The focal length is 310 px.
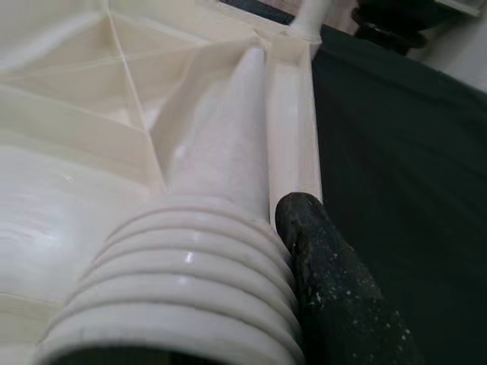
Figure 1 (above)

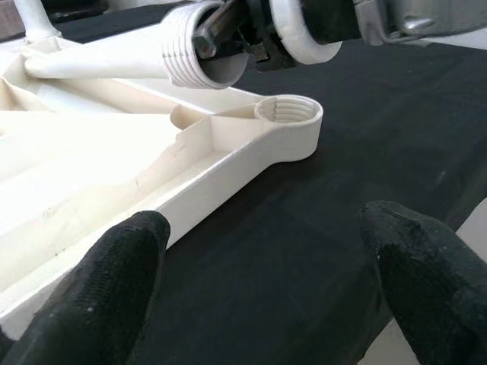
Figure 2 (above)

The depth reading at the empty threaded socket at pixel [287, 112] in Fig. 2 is 30.6 centimeters.
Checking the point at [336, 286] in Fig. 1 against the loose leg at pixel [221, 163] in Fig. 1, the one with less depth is the point at [336, 286] in Fig. 1.
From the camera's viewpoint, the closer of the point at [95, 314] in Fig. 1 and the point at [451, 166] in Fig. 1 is the point at [95, 314] in Fig. 1.
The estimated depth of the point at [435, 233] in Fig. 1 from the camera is 29.1 centimeters.
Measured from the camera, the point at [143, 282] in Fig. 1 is 6.4 centimeters away.
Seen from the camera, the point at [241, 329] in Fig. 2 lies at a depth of 18.4 centimeters.
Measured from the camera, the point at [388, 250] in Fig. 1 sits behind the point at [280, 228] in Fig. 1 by 17.0 centimeters.
